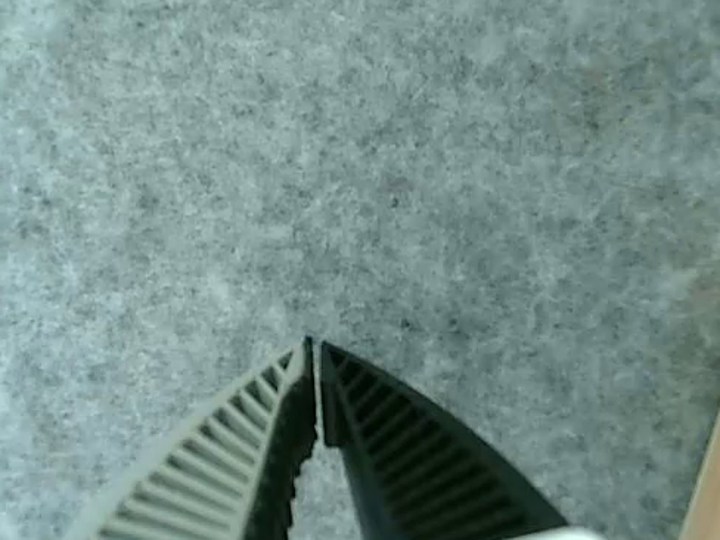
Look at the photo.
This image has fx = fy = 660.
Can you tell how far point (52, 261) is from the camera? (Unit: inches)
5.9 inches
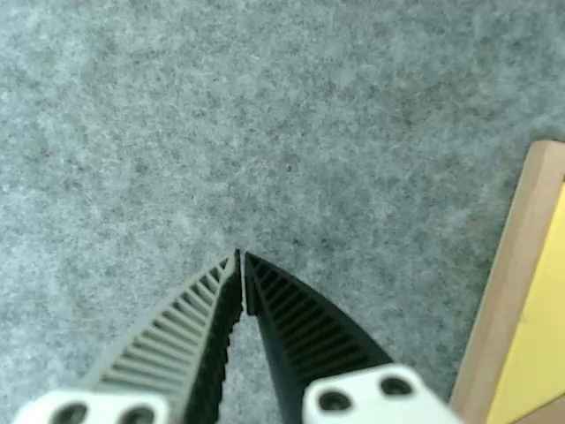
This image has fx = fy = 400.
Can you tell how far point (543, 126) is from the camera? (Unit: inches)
5.8 inches
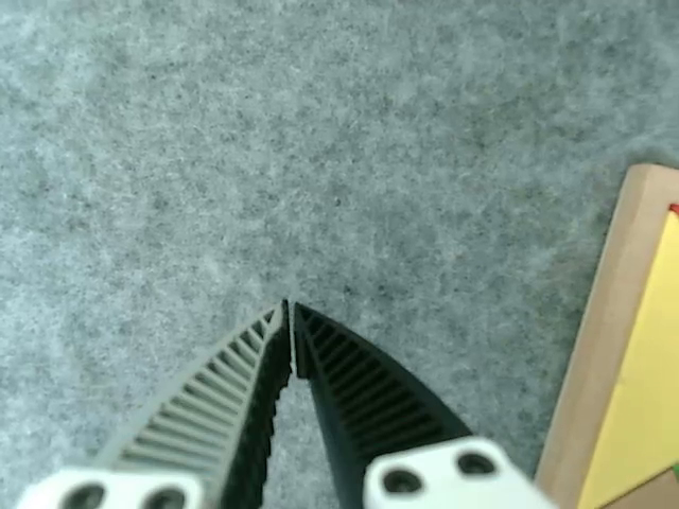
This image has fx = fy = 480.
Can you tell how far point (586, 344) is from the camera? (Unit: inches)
5.7 inches
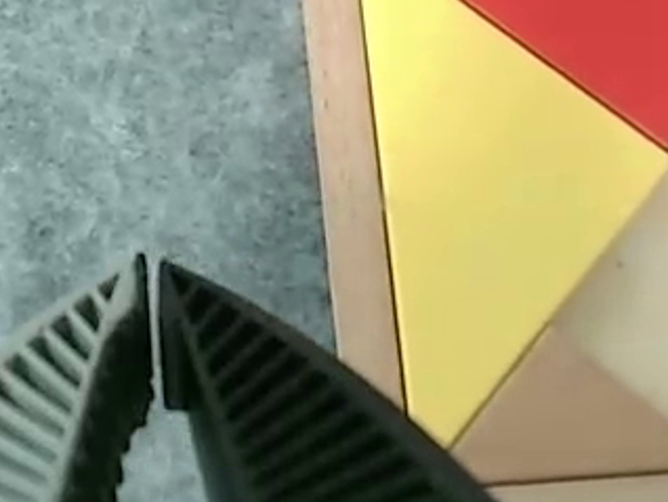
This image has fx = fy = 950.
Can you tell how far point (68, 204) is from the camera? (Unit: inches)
6.9 inches
